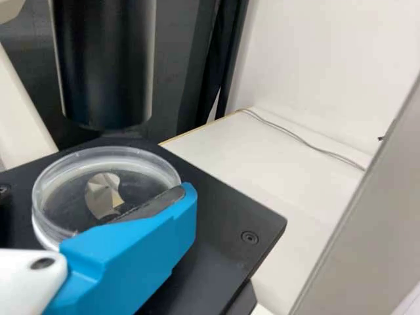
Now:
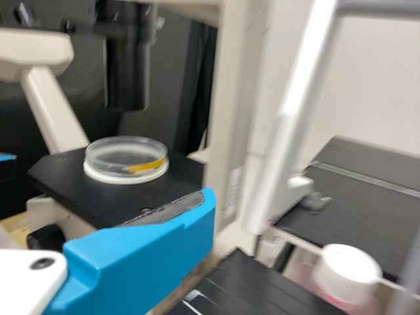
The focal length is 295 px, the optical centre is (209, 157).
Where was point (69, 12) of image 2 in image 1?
out of view
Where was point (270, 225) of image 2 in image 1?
out of view
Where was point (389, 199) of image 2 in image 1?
out of view
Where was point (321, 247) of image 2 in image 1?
out of view
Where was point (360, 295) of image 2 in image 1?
out of view
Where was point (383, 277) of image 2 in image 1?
out of view
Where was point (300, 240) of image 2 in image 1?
out of view
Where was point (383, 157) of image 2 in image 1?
out of view
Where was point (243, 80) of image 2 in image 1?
out of view
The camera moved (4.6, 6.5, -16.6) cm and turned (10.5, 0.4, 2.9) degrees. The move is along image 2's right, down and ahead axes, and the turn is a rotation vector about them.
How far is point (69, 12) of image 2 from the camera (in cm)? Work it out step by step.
Match in image 1: out of view, so can't triangulate
Estimated depth ≈ 73.7 cm
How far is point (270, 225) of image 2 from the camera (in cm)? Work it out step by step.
Match in image 1: out of view, so can't triangulate
Estimated depth ≈ 31.6 cm
